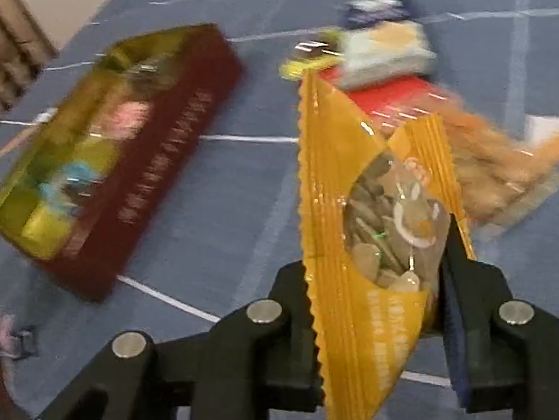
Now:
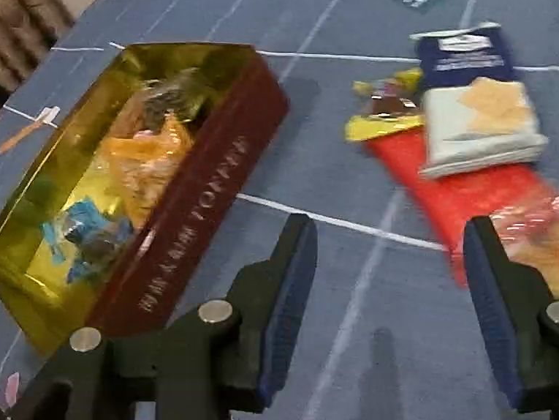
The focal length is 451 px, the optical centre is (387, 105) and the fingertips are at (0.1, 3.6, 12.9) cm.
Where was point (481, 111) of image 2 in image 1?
[381, 41]
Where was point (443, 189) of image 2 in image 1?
[354, 99]
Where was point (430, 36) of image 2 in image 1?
[350, 3]
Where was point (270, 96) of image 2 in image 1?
[226, 57]
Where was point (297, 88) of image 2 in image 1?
[252, 58]
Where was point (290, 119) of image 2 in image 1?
[245, 79]
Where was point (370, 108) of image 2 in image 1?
[303, 56]
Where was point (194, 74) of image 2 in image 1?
[171, 58]
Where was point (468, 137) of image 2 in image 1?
[370, 58]
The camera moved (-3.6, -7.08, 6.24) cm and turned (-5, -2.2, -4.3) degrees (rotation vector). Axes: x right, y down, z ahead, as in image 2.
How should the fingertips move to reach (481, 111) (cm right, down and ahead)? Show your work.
In image 1: (381, 41)
Lens distortion: small
Without the rotation = (381, 41) rotated by (5, 2.2, 4.3) degrees = (405, 1)
Disparity in y = 1 - 111 = -110 px
Pixels from centre = 1 - 105 = -104 px
Depth = (focal length * move down - pixels from centre * move ahead) / disparity = (451 * (-7.08) - (-104) * 6.24) / (-110) = (-3193.08 - (-648.96)) / (-110) = -2544.12 / (-110) = 23.1 cm
Right of the camera = (x - centre x) * depth / focal length = (481 - 387) * 23.1 / 451 = 4.8 cm
Down from the camera = (y - centre y) * depth / focal length = (111 - 105) * 23.1 / 451 = 0.3 cm
From the fingertips = (right, down, depth) - fingertips = (4.8, 0.3, 23.1) - (0.1, 3.6, 12.9) = (4.7, -3.3, 10.2) cm
Between the fingers? no
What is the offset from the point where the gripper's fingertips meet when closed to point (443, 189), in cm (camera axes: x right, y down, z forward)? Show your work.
In image 1: (354, 99)
Lens distortion: small
Without the rotation = (354, 99) rotated by (5, 2.2, 4.3) degrees = (373, 58)
Disparity in y = 58 - 189 = -131 px
Pixels from centre = 58 - 105 = -47 px
Depth = (focal length * move down - pixels from centre * move ahead) / disparity = (451 * (-7.08) - (-47) * 6.24) / (-131) = (-3193.08 - (-293.28)) / (-131) = -2899.8 / (-131) = 22.1 cm
Right of the camera = (x - centre x) * depth / focal length = (443 - 387) * 22.1 / 451 = 2.7 cm
Down from the camera = (y - centre y) * depth / focal length = (189 - 105) * 22.1 / 451 = 4.1 cm
From the fingertips = (right, down, depth) - fingertips = (2.7, 4.1, 22.1) - (0.1, 3.6, 12.9) = (2.6, 0.5, 9.2) cm
Between the fingers? no
